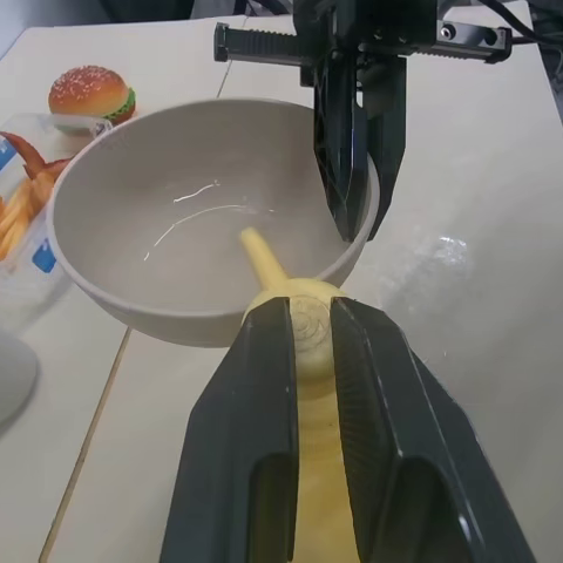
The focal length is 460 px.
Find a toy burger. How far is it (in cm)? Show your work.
Location: (90, 92)
Edge pixels: (52, 85), (135, 99)
Apparent size = √((135 − 52)² + (99 − 85)²) = 84 px
Real size ≈ 8.2 cm
Depth = focal length × real size / apparent size = 460 × 8.2 / 84 = 44.9 cm
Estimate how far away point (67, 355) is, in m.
0.351
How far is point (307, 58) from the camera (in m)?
0.196
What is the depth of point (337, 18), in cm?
17.1
